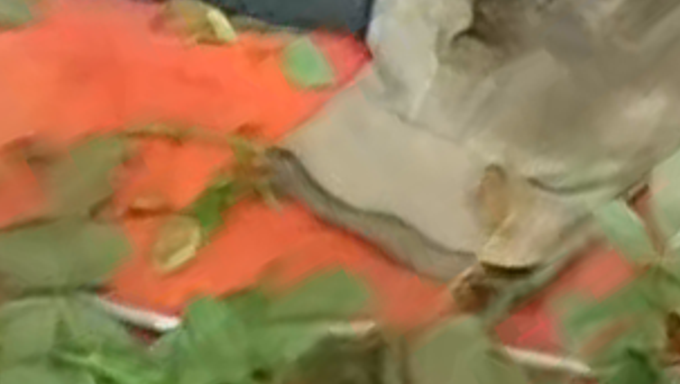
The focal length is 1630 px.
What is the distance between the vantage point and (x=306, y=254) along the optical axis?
2.309ft

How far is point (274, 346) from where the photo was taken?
2.122 ft

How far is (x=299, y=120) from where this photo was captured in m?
0.737

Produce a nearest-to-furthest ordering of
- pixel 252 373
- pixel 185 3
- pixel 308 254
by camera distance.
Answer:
1. pixel 252 373
2. pixel 308 254
3. pixel 185 3

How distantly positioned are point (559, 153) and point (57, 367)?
9.38 inches

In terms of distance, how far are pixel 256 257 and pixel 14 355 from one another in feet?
0.418

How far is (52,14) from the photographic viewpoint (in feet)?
2.741

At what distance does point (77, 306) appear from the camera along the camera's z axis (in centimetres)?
64.2

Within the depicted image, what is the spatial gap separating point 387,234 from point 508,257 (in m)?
0.055

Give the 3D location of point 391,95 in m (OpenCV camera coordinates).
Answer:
(0.023, -0.044, 0.738)

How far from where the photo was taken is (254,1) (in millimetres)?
823

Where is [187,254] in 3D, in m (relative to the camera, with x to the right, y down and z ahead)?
(-0.065, 0.027, 0.714)

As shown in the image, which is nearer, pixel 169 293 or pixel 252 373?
pixel 252 373

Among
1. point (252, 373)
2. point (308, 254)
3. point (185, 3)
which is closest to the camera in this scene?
point (252, 373)

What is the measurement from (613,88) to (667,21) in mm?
57

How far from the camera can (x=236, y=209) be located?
28.25 inches

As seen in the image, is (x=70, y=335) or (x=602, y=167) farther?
(x=602, y=167)

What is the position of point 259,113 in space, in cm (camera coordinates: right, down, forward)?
(-3.7, -3.7, 77.7)

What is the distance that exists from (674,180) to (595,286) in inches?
2.57

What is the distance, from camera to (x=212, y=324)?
0.627 m

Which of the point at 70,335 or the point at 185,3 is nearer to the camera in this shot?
the point at 70,335

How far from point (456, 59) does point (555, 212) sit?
9.3 centimetres

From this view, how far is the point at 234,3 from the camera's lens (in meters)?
0.824
